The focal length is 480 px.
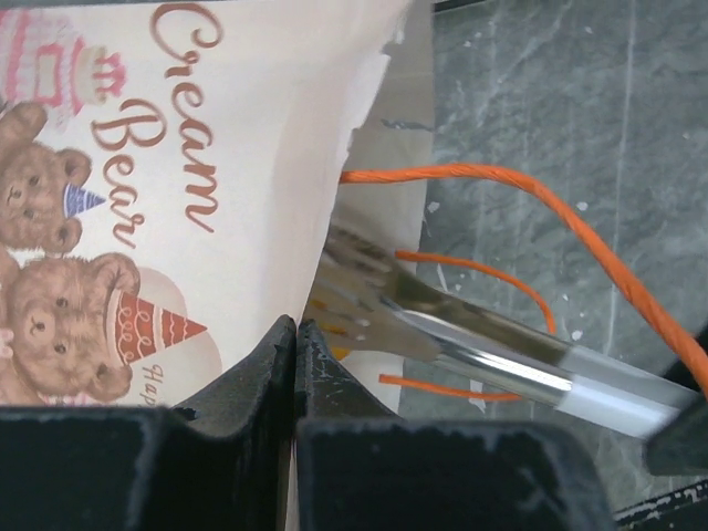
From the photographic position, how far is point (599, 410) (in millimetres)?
210

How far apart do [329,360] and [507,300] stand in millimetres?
275

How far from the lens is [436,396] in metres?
0.347

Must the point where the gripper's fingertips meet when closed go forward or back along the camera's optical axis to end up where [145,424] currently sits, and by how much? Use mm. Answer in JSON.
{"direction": "back", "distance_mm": 116}

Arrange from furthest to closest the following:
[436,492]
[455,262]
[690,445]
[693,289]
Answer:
[693,289], [455,262], [690,445], [436,492]

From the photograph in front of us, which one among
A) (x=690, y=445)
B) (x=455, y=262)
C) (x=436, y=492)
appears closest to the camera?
(x=436, y=492)

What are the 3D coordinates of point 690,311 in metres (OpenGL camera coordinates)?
(0.252, -0.035, -0.375)

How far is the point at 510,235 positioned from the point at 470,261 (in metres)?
0.036

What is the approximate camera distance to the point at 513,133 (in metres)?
0.358

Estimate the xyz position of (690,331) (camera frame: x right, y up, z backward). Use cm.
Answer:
(25.2, -5.0, -37.5)

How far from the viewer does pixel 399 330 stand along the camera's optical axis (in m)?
0.210

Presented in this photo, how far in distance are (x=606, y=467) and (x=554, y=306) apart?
0.411 feet

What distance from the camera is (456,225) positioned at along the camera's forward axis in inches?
13.82

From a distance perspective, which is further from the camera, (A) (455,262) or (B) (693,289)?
(B) (693,289)

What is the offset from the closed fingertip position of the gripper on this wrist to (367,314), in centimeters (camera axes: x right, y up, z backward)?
(2.3, -0.3, -6.0)

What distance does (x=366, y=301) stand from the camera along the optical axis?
207 mm

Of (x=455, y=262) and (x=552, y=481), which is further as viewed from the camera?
(x=455, y=262)

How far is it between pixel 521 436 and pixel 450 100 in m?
0.349

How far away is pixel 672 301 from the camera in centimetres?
37.3

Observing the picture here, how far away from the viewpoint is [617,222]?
0.368 m

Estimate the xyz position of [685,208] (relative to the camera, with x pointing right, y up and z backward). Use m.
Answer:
(0.248, 0.043, -0.376)

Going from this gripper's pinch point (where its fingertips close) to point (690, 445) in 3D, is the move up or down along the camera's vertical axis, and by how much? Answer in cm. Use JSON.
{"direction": "down", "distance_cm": 5.4}

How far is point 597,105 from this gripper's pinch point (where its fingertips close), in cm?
32.6

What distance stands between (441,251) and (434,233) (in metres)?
0.014

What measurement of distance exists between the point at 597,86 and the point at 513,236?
0.129 metres

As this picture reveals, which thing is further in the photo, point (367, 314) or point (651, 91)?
point (651, 91)

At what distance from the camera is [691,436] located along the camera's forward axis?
0.200 metres
